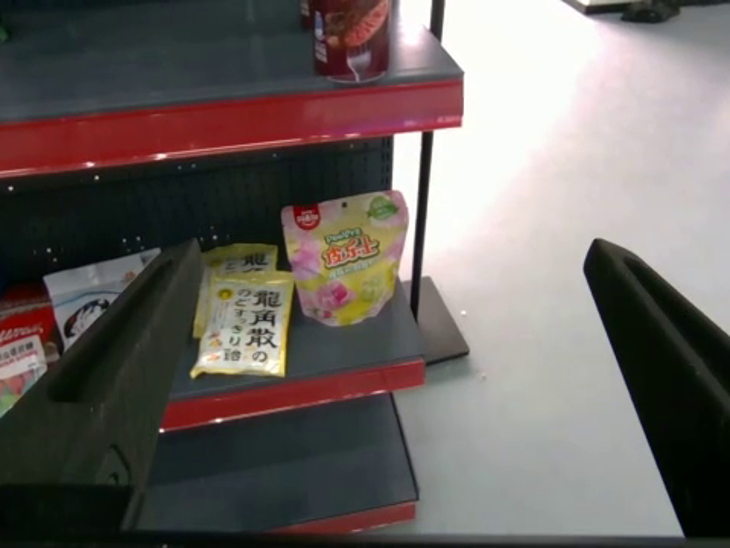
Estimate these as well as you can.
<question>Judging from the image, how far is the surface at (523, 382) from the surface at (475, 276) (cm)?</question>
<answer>Approximately 44.4 centimetres.</answer>
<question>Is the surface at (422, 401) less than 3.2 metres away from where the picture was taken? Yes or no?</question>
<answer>Yes.</answer>
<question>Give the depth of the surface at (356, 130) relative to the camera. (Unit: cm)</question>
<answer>Approximately 44.1 centimetres.</answer>
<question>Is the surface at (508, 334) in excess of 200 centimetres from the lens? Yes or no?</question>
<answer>No.</answer>
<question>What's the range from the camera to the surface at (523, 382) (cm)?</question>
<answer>Approximately 147.6 centimetres.</answer>
